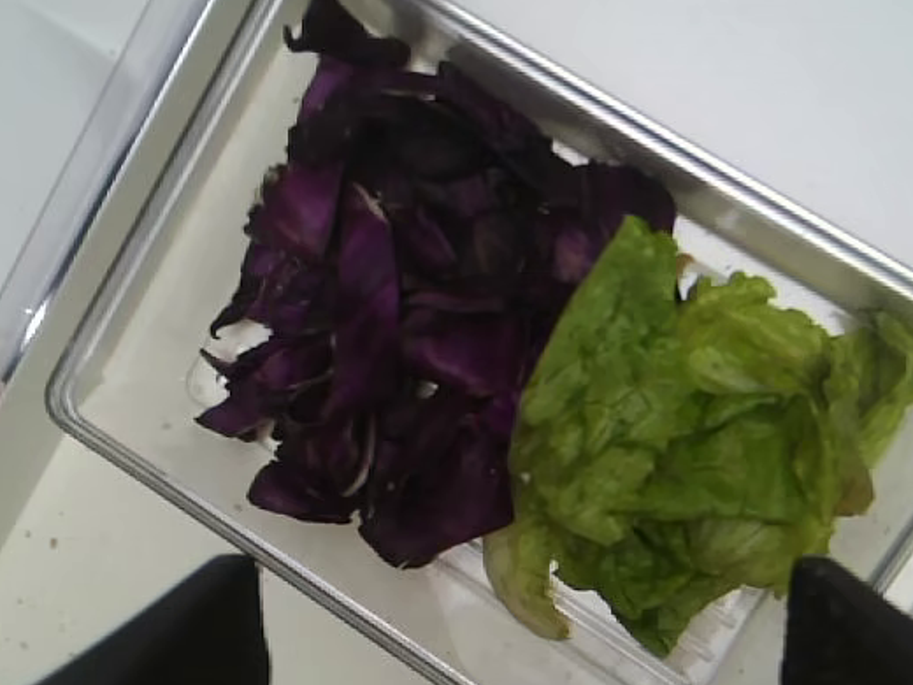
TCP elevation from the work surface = 13 centimeters
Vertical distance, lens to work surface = 24 centimeters
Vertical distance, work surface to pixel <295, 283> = 2 centimeters
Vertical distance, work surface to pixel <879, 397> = 2 centimeters
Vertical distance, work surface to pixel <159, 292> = 0 centimeters
